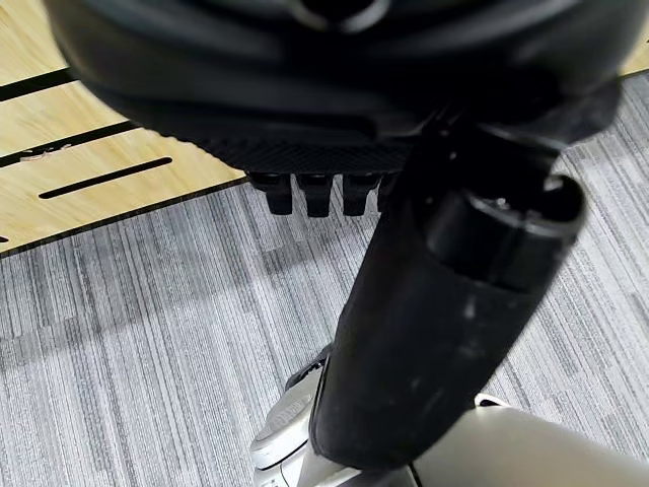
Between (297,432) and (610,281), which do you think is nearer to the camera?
(297,432)

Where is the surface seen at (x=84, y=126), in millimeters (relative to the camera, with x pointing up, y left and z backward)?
(156, 308, -368)

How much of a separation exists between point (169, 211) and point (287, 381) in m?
0.434

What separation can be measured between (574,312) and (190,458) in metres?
0.840

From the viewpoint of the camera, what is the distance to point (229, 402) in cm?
59.4

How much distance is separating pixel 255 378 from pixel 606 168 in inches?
38.35

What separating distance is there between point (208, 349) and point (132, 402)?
16.5 cm

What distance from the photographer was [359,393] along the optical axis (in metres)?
0.077

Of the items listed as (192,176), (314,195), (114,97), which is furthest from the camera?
(192,176)

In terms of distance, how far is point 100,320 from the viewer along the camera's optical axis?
607 millimetres

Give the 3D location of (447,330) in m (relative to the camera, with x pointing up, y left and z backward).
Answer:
(-0.015, -0.021, -0.060)

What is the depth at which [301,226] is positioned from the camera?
67.8cm

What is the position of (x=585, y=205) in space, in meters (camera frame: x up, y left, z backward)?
(0.009, -0.042, -0.053)

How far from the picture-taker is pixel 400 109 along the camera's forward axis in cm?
5.2

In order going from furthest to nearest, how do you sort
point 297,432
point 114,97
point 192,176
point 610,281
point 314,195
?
point 610,281 > point 192,176 > point 297,432 > point 314,195 > point 114,97

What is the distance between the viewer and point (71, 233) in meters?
0.633

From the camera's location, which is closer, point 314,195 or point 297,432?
point 314,195

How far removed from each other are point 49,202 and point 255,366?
43.8 centimetres

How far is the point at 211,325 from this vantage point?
0.619 m

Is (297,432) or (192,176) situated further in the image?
(192,176)

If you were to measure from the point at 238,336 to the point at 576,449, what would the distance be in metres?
0.592

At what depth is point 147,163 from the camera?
1.573 feet

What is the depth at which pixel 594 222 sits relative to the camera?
740 mm
